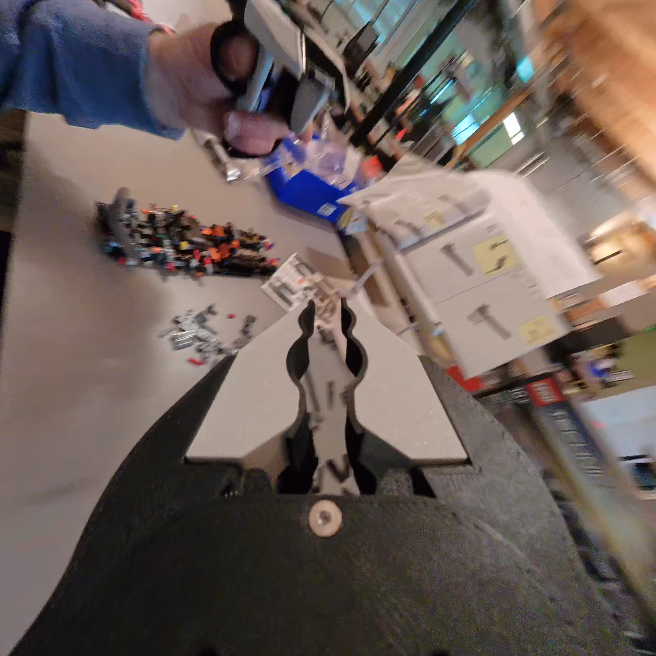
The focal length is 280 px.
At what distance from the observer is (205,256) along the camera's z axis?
0.401 m

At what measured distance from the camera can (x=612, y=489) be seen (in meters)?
0.404

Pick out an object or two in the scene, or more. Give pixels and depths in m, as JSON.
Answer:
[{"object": "open manual", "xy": [472, 270], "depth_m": 0.477}, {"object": "half-built model", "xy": [184, 241], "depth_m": 0.370}, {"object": "sticker sheet", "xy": [291, 284], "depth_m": 0.533}]

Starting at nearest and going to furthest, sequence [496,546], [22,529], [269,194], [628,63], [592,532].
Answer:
[496,546]
[22,529]
[592,532]
[269,194]
[628,63]

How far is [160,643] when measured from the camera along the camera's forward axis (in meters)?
0.037

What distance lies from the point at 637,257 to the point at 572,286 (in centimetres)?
693.3

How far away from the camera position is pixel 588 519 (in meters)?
0.421

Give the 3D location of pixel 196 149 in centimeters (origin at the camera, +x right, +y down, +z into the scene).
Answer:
(-25.9, -35.3, 54.4)

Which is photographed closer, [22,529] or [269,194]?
[22,529]

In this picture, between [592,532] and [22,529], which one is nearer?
[22,529]

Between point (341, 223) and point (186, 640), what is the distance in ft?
2.138

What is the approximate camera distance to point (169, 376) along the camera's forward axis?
317 mm

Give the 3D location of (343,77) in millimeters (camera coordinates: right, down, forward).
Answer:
(11, -169, 185)

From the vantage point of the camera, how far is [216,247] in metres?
0.430

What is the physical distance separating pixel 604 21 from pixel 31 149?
6233 millimetres

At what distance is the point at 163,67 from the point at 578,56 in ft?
24.286

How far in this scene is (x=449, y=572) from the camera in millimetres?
43

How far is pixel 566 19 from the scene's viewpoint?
15.247ft
